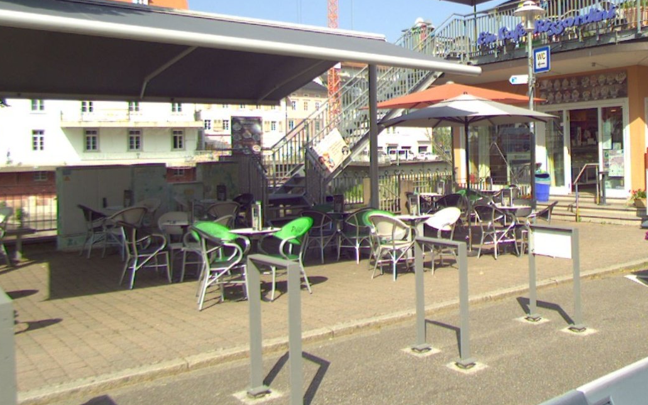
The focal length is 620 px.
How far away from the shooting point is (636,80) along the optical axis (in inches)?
508

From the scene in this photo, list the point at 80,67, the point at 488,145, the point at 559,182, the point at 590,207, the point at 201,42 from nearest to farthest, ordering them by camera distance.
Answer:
the point at 201,42 → the point at 80,67 → the point at 590,207 → the point at 559,182 → the point at 488,145

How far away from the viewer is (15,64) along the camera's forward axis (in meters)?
9.27

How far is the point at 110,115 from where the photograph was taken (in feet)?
190

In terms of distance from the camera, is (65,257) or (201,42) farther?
(65,257)

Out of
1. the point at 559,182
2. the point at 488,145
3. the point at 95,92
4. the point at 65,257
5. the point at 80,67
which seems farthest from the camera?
the point at 488,145

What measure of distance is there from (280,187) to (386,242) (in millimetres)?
6765

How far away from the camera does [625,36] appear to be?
12436 mm

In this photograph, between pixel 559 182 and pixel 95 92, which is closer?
pixel 95 92

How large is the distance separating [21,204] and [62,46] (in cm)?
367

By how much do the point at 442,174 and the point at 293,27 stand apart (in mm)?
7953

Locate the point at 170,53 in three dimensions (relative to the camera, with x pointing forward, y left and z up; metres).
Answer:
(9.63, 2.28, 2.18)

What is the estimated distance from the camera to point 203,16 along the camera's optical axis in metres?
8.35

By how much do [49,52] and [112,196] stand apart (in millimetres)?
3119

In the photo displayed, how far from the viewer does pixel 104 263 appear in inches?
392

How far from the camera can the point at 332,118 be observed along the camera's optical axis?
1387cm

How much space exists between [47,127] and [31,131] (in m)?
1.28

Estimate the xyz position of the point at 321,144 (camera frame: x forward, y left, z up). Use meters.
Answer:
(13.72, 0.02, 1.24)

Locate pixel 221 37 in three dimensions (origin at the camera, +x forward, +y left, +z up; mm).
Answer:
(6189, 988, 1556)

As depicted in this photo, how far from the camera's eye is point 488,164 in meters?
17.3

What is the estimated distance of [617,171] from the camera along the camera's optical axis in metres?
13.6

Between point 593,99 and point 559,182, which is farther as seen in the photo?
point 559,182

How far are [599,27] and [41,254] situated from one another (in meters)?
13.8
